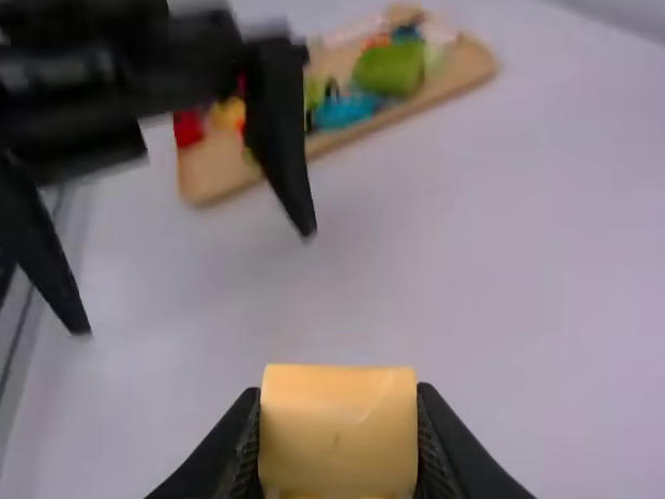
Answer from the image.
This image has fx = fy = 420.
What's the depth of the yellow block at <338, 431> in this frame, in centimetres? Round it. Around 8 cm.
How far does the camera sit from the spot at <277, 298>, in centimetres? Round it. I'd say 34 cm.
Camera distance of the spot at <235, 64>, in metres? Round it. It's roughly 0.18 m from the lens.
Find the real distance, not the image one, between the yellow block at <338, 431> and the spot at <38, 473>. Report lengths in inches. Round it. About 13 in apart.
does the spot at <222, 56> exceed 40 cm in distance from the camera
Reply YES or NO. NO
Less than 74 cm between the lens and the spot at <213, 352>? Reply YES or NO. YES
